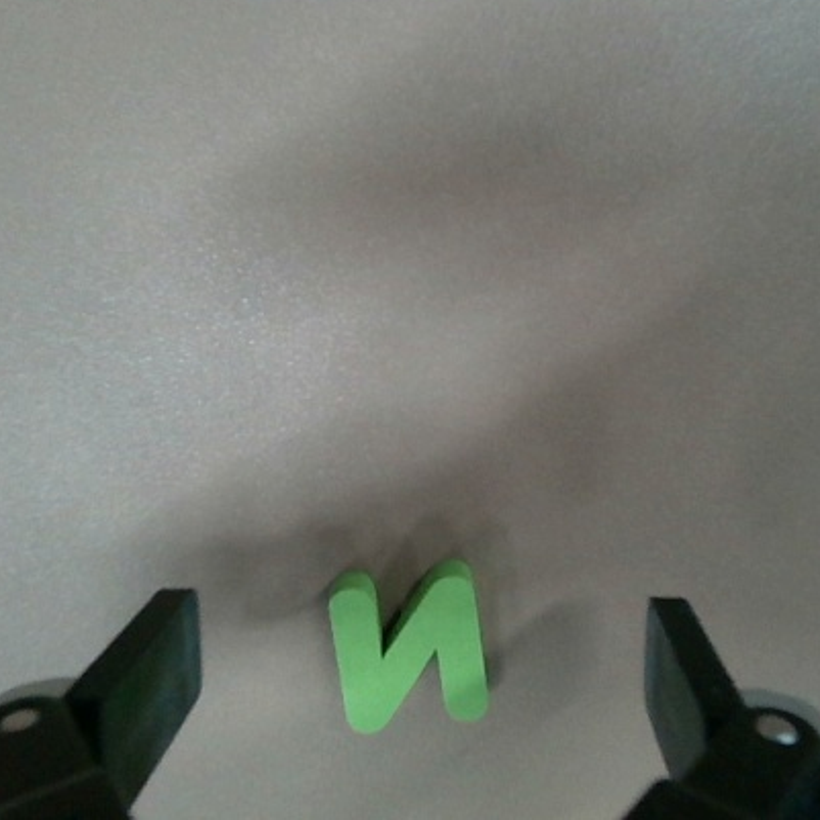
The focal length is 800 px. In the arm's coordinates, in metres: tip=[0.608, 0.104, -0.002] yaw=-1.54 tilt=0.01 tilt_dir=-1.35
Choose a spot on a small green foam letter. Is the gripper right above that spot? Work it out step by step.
Small green foam letter: pixel (440, 614)
Going straight down, the gripper lands at: (422, 637)
Gap right in the picture ≈ 0.003 m
Gap up in the picture ≈ 0.007 m
Picture right, in the arm's axes = (cos(yaw), sin(yaw)) = (cos(-1.54), sin(-1.54)) = (0.031, -1.000)
Picture up, in the arm's axes = (-sin(yaw), cos(yaw)) = (1.000, 0.031)
Move = gap right × picture right + gap up × picture up = 0.003 × (0.031, -1.000) + 0.007 × (1.000, 0.031) = (0.007, -0.003) m
New position = tip + move = (0.608, 0.104) + (0.007, -0.003) = (0.615, 0.101) m
Length of the move = √(0.007² + (-0.003)²) = 0.008 m
Lined up (within 0.02 m)? 0.008 < 0.02, so yes
